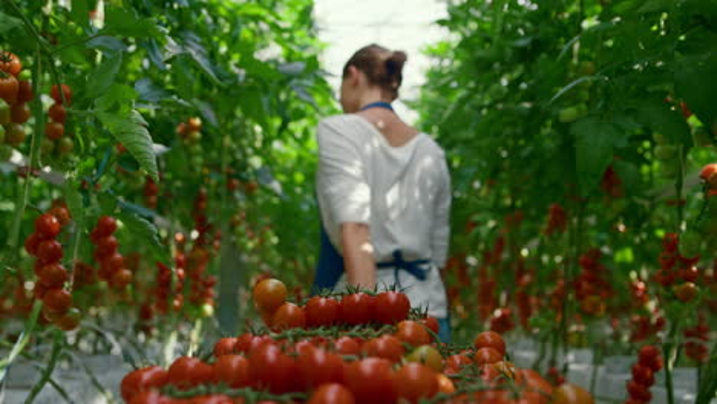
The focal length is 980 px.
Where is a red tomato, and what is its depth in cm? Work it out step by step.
Position in the image: (271, 369)
Edges: (253, 349), (290, 389)
Apparent span = √((290 − 253)² + (389 − 349)²) = 54 px
Actual span ≈ 5.0 cm
Distance from the camera = focal length × actual span / apparent span = 980 × 5.0 / 54 = 90.7 cm
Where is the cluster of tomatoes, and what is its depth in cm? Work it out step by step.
Position in the image: (51, 273)
Edges: (40, 215), (65, 329)
Apparent span = √((65 − 40)² + (329 − 215)²) = 117 px
Actual span ≈ 14.9 cm
Distance from the camera = focal length × actual span / apparent span = 980 × 14.9 / 117 = 124.8 cm
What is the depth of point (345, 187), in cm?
162.4
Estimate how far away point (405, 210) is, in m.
1.73
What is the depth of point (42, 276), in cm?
124.2
